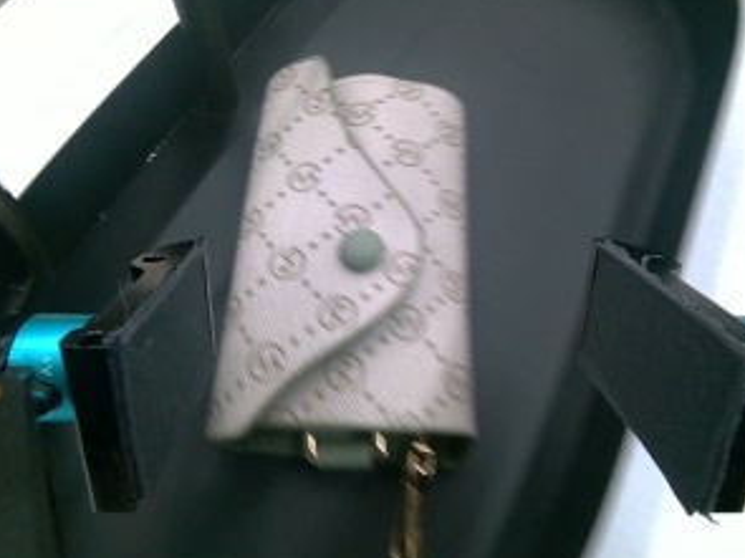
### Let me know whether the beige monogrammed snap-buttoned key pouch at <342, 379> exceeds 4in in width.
no

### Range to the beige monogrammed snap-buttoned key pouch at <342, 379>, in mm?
119mm

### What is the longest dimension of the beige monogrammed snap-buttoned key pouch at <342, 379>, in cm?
10.6cm

